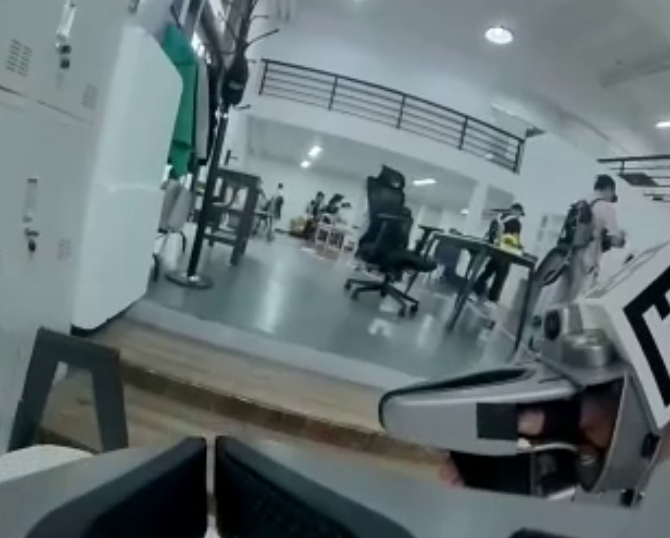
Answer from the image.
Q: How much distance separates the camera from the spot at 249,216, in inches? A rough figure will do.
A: 102
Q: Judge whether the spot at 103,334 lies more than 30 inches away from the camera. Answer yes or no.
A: Yes
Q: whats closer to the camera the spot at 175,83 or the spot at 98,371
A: spot at 98,371
